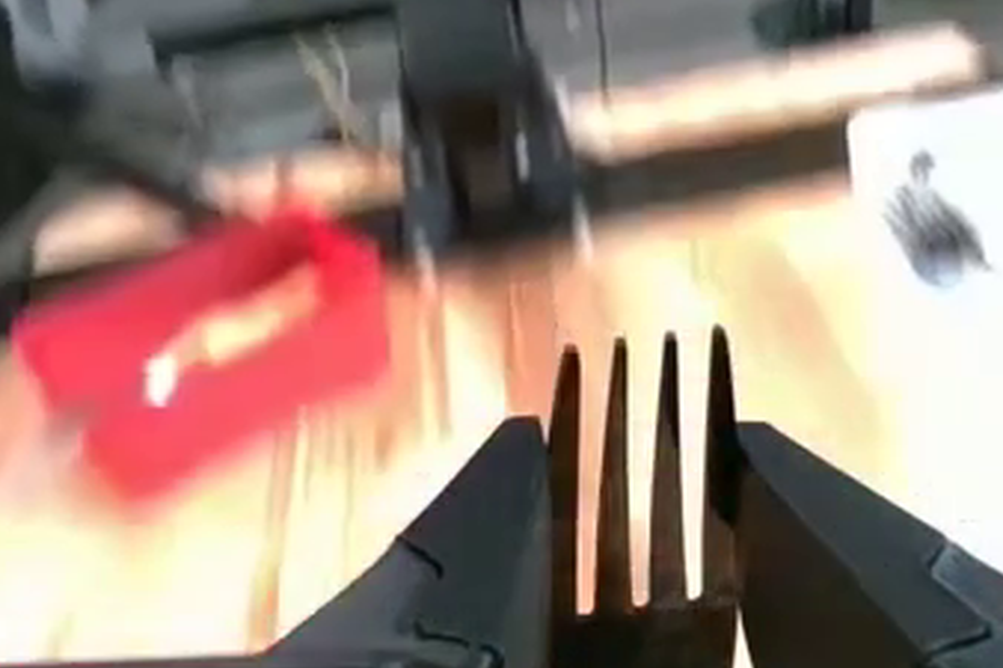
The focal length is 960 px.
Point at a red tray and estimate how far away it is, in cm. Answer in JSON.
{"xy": [87, 339], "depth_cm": 55.3}
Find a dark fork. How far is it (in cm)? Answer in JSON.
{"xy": [642, 654], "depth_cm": 9.8}
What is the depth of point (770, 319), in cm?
56.5
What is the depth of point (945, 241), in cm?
55.5
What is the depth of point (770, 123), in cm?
72.9
